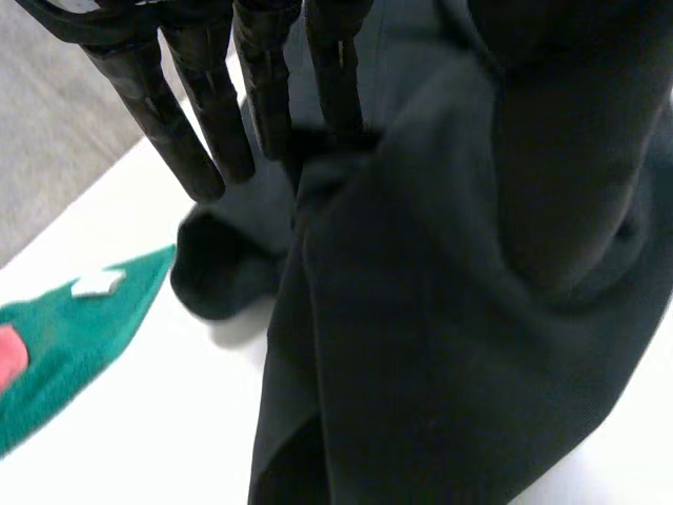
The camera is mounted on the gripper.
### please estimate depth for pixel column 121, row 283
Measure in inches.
13.8 inches

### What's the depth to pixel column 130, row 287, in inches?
13.3 inches

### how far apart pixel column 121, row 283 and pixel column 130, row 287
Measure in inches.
0.7 inches

